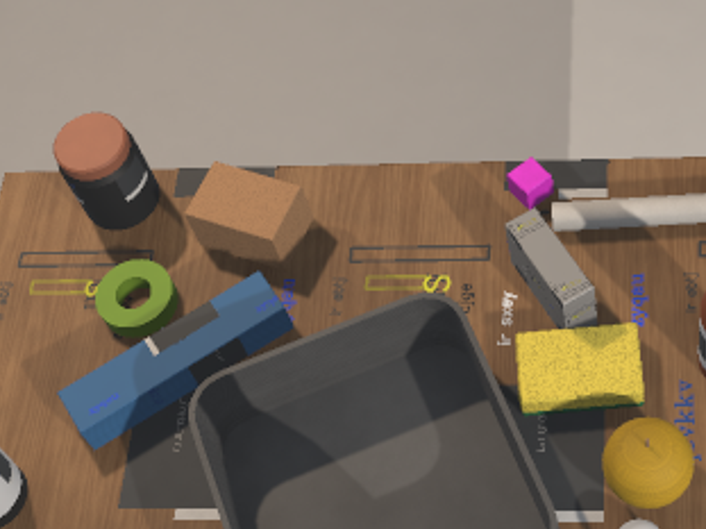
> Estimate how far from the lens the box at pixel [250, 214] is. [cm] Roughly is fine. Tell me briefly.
Somewhere near 127 centimetres.
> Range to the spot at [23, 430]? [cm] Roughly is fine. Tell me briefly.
Somewhere near 126 centimetres.
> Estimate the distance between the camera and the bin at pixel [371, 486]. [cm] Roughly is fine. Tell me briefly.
Its depth is about 117 centimetres.
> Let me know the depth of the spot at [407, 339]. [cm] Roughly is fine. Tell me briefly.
Looks like 120 centimetres.
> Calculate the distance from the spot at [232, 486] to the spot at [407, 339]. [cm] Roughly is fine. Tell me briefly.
I get 19 centimetres.
